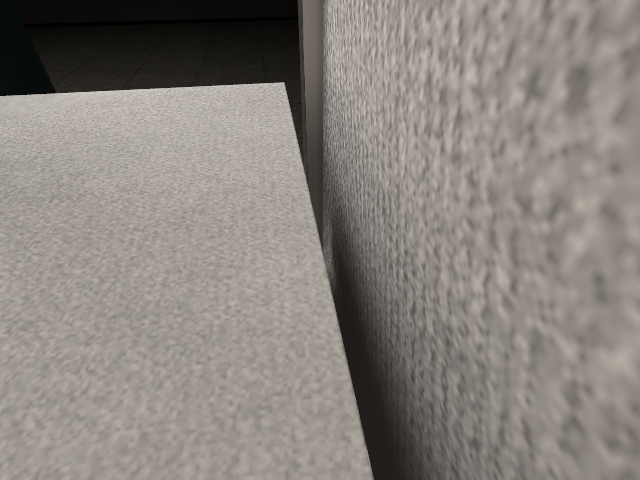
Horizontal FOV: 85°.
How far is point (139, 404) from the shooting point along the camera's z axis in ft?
0.646

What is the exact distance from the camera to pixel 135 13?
5.307 meters

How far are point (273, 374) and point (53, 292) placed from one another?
184 millimetres

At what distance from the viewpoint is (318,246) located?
0.298m

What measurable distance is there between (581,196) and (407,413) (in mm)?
282

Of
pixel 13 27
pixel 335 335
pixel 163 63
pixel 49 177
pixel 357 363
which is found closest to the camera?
pixel 335 335

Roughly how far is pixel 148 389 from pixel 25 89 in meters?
0.961

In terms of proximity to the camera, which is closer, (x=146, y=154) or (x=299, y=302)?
(x=299, y=302)

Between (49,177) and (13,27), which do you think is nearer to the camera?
(49,177)

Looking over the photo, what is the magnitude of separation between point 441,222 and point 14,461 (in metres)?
0.269

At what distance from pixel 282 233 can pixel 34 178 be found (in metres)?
0.299

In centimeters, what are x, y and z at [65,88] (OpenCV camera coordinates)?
(-215.5, -128.3, 293.3)

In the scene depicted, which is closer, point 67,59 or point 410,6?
point 410,6

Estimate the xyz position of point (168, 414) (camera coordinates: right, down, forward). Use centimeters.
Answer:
(-8.4, 9.7, 19.3)

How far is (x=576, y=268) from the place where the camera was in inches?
4.89

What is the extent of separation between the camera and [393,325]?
351 mm

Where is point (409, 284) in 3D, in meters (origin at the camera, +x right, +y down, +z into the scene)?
(0.076, 0.038, 0.294)

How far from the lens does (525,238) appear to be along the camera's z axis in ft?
0.487

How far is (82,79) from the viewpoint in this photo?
10.240 ft

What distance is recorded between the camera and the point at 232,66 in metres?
3.426

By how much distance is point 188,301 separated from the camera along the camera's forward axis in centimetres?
25.3

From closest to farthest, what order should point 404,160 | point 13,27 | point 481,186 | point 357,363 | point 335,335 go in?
point 481,186, point 335,335, point 404,160, point 357,363, point 13,27

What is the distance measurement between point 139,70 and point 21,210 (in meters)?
3.688
